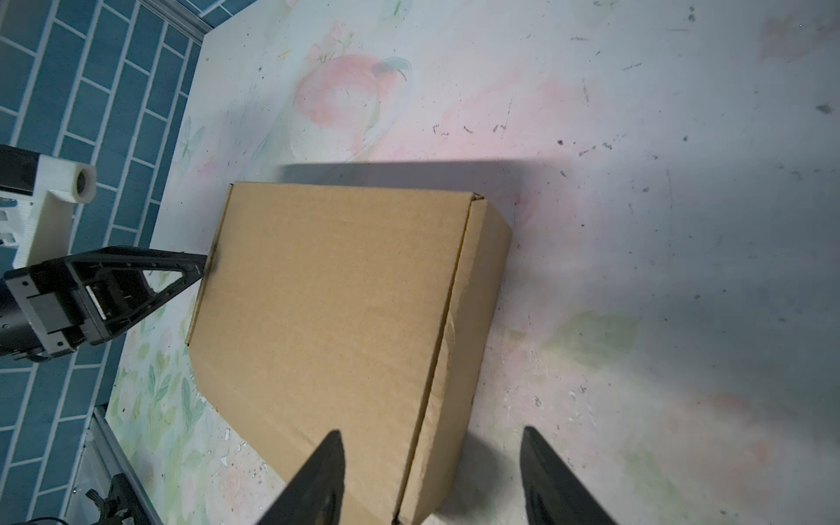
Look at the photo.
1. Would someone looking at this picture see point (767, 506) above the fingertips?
no
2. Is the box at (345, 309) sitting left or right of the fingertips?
left
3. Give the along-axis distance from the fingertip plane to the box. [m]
0.097 metres
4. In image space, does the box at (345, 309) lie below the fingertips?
no
